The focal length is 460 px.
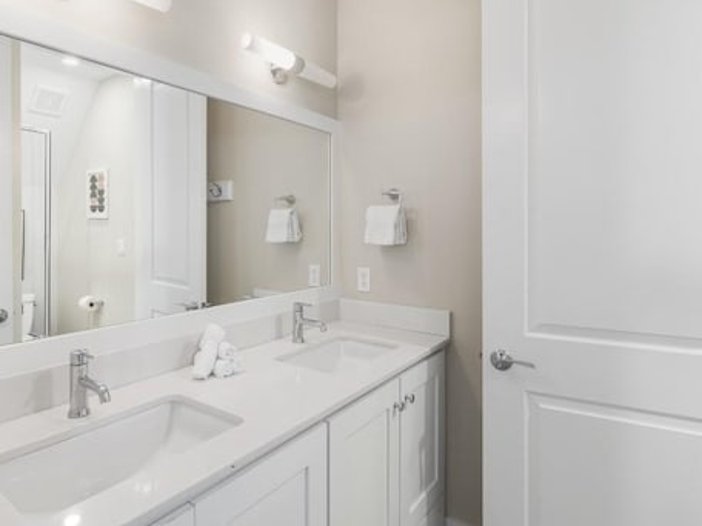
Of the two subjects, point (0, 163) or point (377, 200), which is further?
point (377, 200)

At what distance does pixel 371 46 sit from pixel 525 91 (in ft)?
3.02

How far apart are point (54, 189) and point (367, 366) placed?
1.09 meters

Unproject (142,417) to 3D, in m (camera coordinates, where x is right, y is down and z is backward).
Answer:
(-0.54, 0.39, -1.14)

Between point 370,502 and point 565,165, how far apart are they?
1186 mm

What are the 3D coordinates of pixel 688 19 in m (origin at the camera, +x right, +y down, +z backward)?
(0.89, -0.65, -1.28)

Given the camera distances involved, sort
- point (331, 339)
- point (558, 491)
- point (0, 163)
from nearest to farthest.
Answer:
point (0, 163)
point (558, 491)
point (331, 339)

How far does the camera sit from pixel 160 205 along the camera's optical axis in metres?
1.46

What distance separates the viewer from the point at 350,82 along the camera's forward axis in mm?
2183

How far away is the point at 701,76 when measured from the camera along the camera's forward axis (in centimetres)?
128

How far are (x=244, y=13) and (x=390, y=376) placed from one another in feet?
4.72

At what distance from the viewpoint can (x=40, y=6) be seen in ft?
3.47

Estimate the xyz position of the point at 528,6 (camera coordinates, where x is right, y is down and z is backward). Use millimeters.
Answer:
(547, -801, -1445)

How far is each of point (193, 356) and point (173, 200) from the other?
529 millimetres

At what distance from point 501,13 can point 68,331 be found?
161 centimetres

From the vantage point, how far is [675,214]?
4.35 ft

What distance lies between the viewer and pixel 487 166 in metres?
1.54

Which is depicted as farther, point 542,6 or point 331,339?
point 331,339

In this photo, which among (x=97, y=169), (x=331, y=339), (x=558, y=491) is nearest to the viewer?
(x=97, y=169)

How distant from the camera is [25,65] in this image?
1050 mm

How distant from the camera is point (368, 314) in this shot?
2.18 meters

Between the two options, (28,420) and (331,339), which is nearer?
(28,420)

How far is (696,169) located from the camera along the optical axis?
130 centimetres
